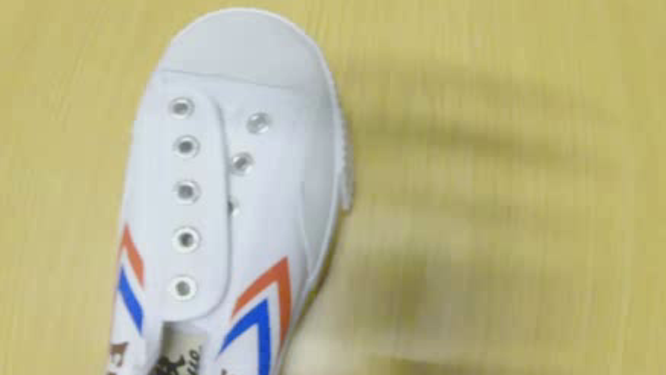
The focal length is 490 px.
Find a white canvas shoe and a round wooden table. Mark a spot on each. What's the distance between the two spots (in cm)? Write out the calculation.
White canvas shoe: at (226, 243), depth ≈ 16.1 cm
Round wooden table: at (526, 168), depth ≈ 20.8 cm
Offset across the image ≈ 13.3 cm
Depth offset = 20.8 − 16.1 = 4.7 cm
Straight-line distance = √(offset across the image² + depth offset²) = √(13.3² + 4.7²) = 14.1 cm
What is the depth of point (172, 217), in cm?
16.3
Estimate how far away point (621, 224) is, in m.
0.20
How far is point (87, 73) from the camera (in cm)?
23.9
